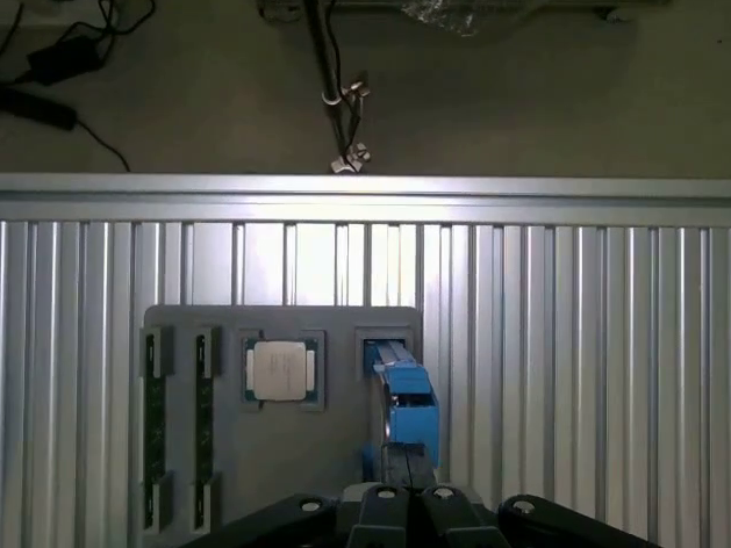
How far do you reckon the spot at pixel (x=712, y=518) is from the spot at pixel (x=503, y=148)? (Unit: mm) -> 987 mm
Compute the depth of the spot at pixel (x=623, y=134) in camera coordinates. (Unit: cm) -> 118.6 cm
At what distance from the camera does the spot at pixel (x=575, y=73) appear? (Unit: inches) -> 47.0 in
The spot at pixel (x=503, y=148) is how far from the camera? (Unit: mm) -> 1179 mm
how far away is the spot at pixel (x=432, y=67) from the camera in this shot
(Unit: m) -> 1.190 m
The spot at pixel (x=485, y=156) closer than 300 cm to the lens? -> yes
